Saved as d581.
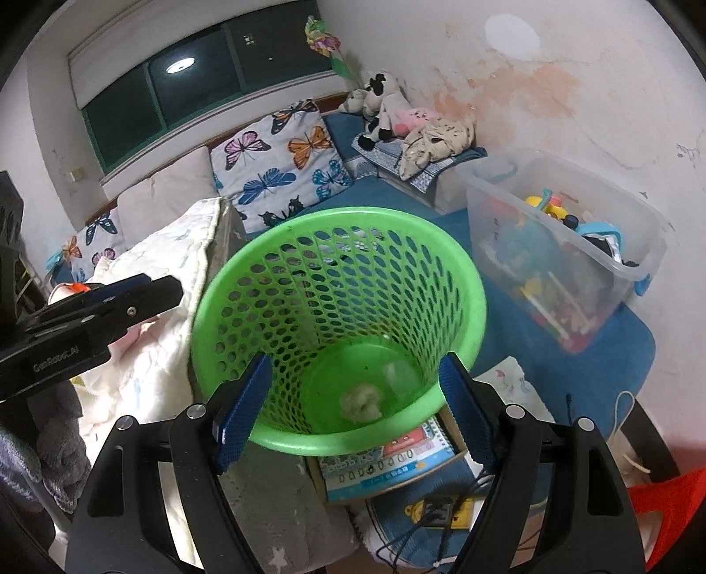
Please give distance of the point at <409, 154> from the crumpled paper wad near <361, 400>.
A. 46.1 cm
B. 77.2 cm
B. 77.2 cm
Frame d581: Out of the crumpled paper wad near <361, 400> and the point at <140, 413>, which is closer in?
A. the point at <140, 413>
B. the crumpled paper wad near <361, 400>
A. the point at <140, 413>
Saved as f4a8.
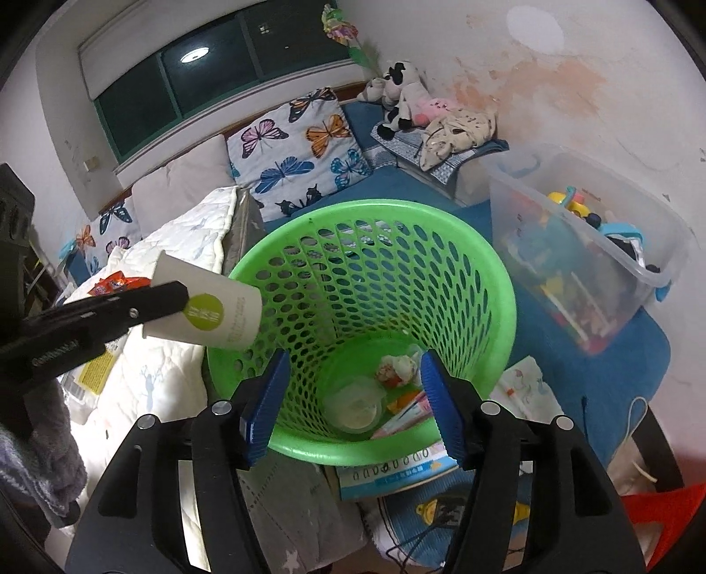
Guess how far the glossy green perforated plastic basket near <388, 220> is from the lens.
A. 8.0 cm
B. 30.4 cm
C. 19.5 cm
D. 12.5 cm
B. 30.4 cm
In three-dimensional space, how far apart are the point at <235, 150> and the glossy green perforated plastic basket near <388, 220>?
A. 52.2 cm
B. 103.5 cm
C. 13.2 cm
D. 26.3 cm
B. 103.5 cm
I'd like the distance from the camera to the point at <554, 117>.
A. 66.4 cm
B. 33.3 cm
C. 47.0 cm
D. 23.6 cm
C. 47.0 cm
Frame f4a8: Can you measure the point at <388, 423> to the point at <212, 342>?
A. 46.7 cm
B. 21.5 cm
B. 21.5 cm
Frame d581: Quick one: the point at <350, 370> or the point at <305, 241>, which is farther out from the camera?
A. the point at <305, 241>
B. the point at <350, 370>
B. the point at <350, 370>
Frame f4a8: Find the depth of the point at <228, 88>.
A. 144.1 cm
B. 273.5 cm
A. 144.1 cm
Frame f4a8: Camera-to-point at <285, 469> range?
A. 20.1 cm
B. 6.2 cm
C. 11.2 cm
A. 20.1 cm
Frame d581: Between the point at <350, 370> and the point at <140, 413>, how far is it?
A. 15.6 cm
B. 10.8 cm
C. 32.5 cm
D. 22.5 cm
C. 32.5 cm
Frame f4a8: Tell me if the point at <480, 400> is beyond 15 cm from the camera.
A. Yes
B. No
B. No
